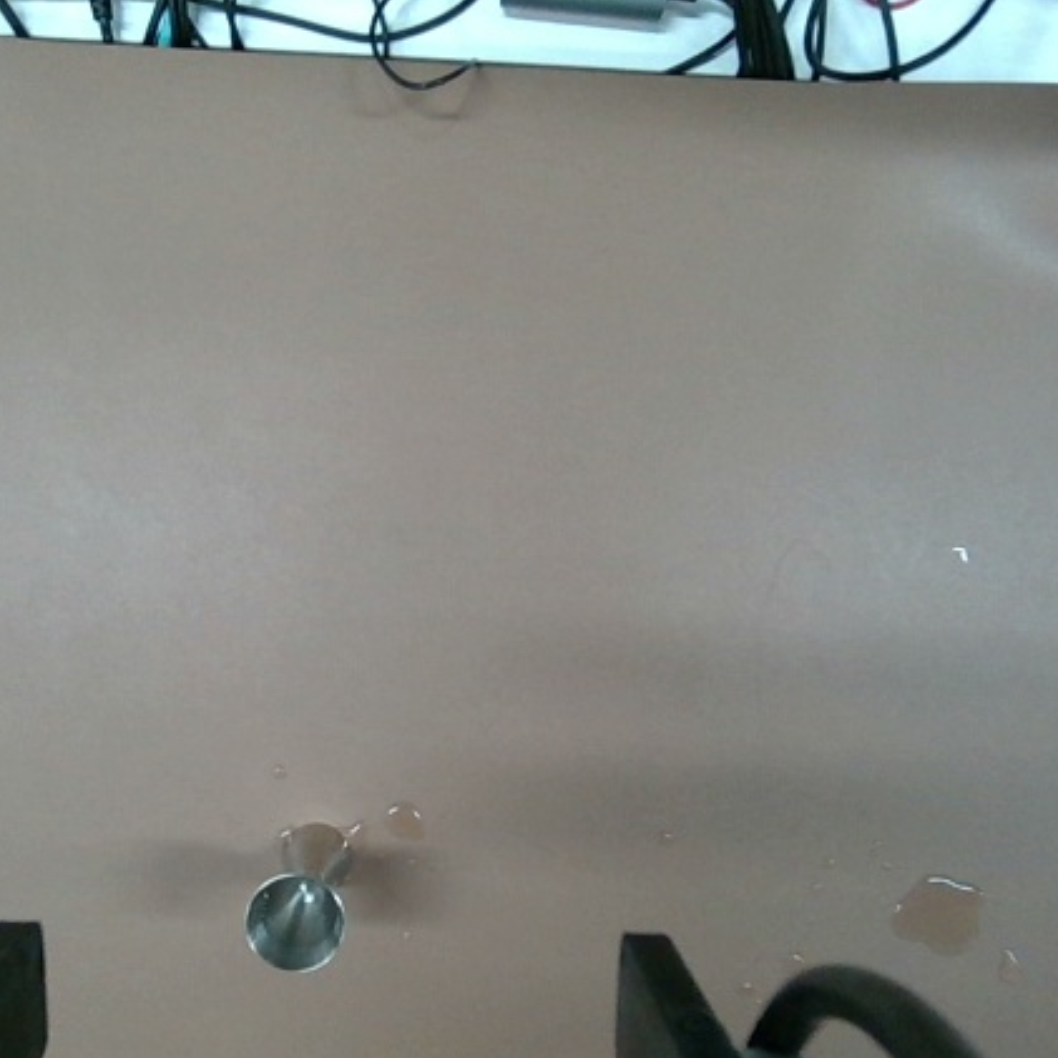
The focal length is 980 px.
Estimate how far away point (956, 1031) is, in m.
0.58
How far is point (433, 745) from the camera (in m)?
0.58
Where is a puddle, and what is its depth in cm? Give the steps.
Pixel: (938, 913)
Edges: (904, 900), (979, 928)
Size in pixels = sqrt((979 - 904)**2 + (928 - 900)**2) = 80 px
Physical size ~ 4.9 cm
Depth = focal length * physical size / size in pixels = 980 * 4.9 / 80 = 60.0 cm
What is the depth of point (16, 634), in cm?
57.9
